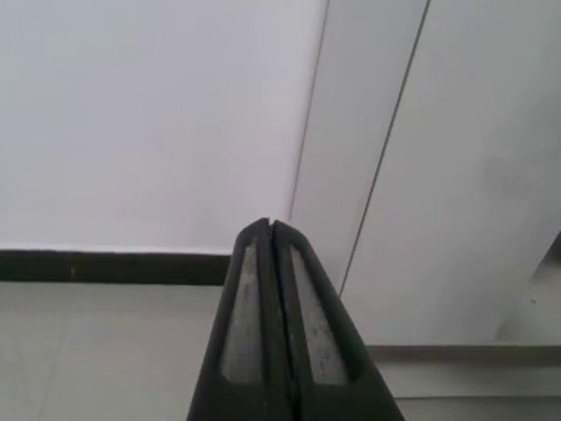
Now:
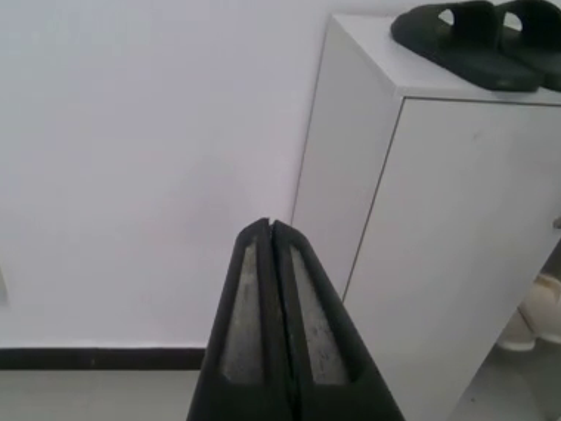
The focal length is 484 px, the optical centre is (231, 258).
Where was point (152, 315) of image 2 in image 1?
[144, 206]
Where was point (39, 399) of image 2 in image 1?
[7, 311]
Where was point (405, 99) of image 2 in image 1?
out of view
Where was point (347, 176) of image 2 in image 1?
out of view
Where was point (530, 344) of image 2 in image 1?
out of view
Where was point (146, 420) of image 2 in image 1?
[137, 334]
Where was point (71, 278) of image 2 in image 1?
[45, 149]
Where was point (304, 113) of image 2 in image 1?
out of view
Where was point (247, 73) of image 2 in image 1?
out of view
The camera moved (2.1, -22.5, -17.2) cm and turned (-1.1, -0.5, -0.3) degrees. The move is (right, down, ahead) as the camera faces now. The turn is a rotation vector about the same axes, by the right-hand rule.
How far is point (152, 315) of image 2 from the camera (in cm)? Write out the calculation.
In image 1: (144, 206)
Lens distortion: small
Without the rotation = (144, 206) rotated by (1.1, 0.5, 0.3) degrees = (148, 196)
Parallax in y = 196 - 315 = -119 px
Pixels from centre = 196 - 258 = -62 px
Depth = (focal length · move down - pixels from centre · move ahead) / parallax = (484 · (-22.5) - (-62) · (-17.2)) / (-119) = (-10890 - 1066.4) / (-119) = -11956.4 / (-119) = 100.5 cm
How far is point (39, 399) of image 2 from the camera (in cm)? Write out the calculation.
In image 1: (7, 311)
Lens distortion: small
Without the rotation = (7, 311) rotated by (1.1, 0.5, 0.3) degrees = (12, 300)
Parallax in y = 300 - 399 = -99 px
Pixels from centre = 300 - 258 = 42 px
Depth = (focal length · move down - pixels from centre · move ahead) / parallax = (484 · (-22.5) - 42 · (-17.2)) / (-99) = (-10890 - (-722.4)) / (-99) = -10167.6 / (-99) = 102.7 cm
